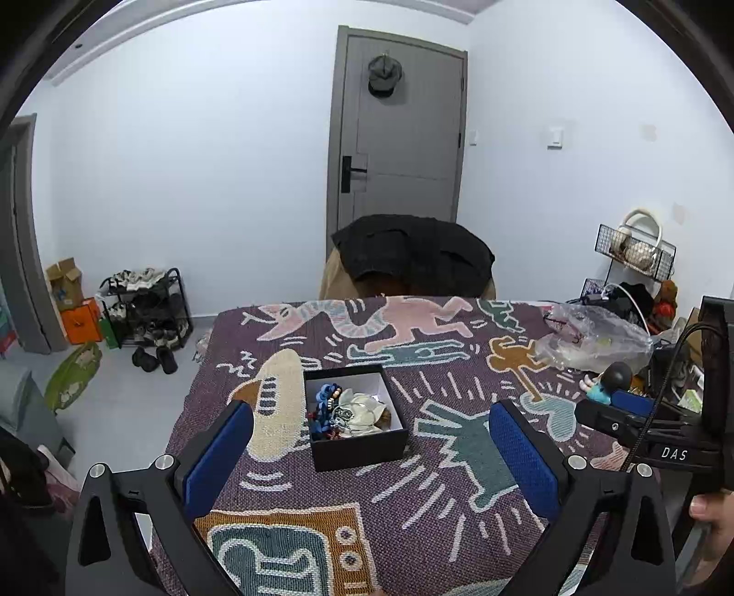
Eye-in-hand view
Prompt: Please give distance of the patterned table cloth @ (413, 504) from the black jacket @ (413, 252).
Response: 67.8 centimeters

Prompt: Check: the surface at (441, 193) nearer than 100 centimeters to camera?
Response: Nope.

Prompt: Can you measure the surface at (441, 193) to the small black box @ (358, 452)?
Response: Close to 183.9 centimeters.

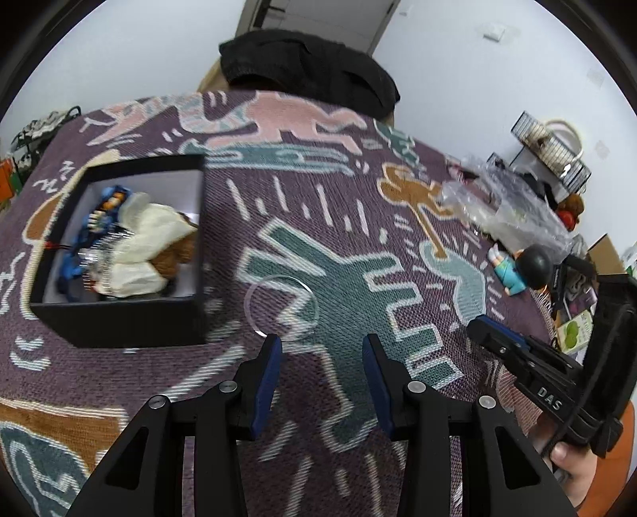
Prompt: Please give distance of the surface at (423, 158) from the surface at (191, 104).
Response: 44.0 centimeters

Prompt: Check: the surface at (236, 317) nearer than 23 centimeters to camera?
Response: Yep.

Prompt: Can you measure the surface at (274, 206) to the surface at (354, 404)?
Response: Close to 17.8 centimeters.

